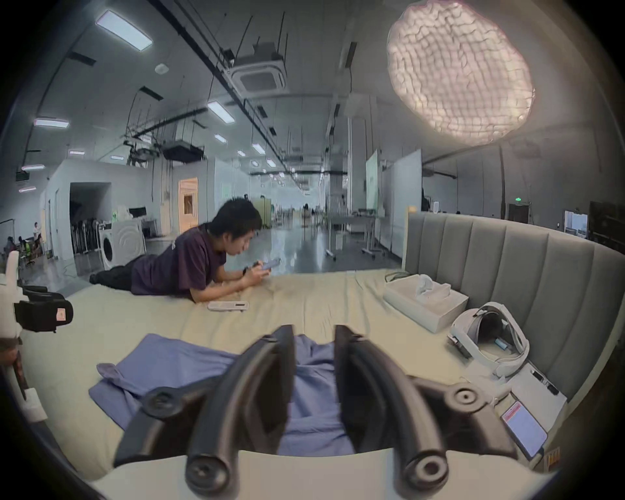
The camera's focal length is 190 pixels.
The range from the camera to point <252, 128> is 5.9 meters.
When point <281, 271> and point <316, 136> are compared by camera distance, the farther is point <316, 136>.
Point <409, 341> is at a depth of 0.4 meters.
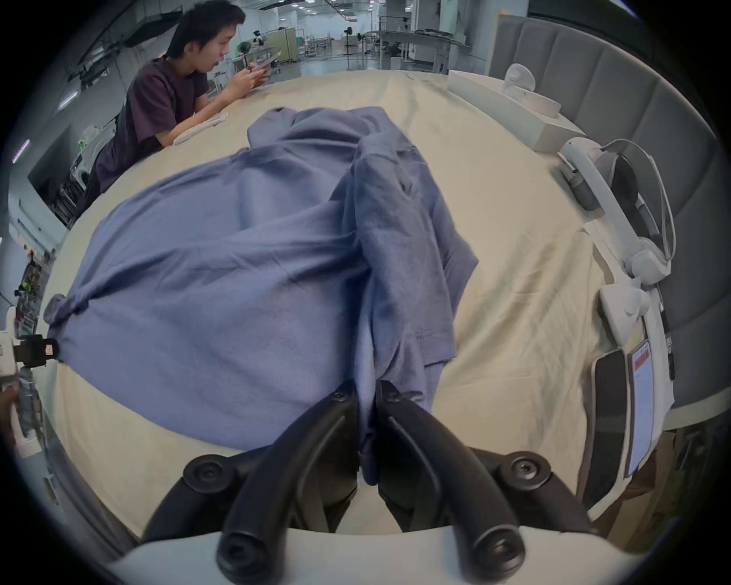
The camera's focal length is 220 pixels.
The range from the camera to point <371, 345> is 0.1 meters.
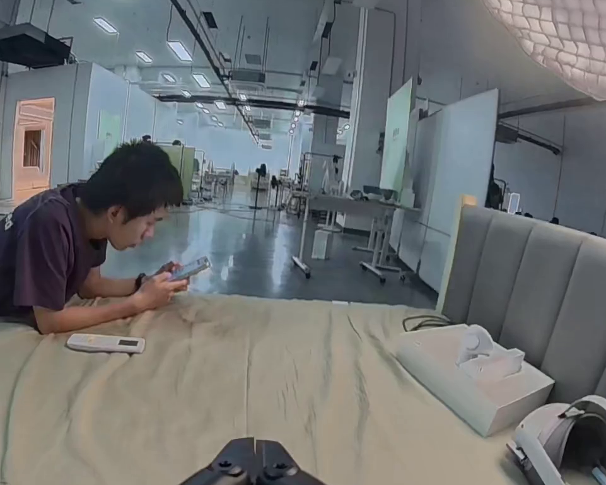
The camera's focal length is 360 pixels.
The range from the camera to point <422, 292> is 3.2 meters.
